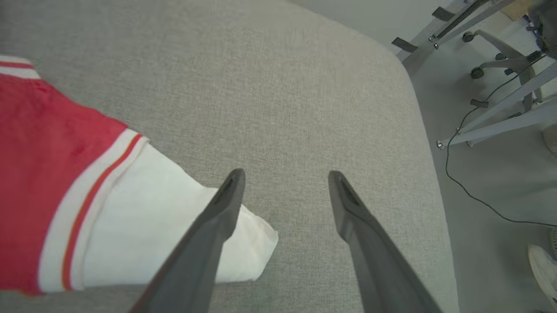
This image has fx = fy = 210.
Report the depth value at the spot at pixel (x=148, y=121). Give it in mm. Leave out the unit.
154
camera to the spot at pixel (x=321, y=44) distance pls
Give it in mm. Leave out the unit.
258
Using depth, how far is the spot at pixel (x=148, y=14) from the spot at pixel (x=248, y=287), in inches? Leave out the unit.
9.4
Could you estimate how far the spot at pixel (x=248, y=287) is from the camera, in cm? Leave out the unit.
14.6
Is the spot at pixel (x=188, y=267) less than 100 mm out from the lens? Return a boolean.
true
